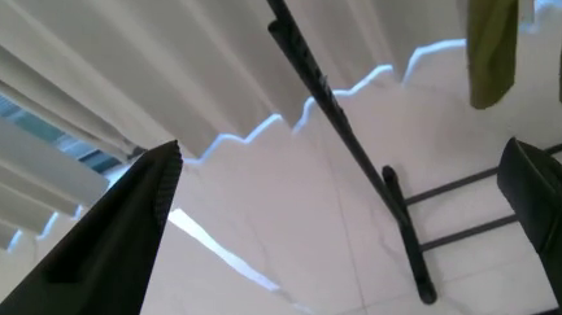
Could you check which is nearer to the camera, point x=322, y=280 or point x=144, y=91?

Point x=322, y=280

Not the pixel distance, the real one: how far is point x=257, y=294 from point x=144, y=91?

About 0.75 meters

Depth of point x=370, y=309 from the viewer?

About 1.06 meters

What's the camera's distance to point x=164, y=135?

About 1.58 meters

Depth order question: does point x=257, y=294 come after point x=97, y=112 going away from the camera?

No

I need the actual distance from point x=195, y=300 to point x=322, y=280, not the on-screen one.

About 0.43 meters

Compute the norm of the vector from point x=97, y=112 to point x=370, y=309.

About 1.13 meters

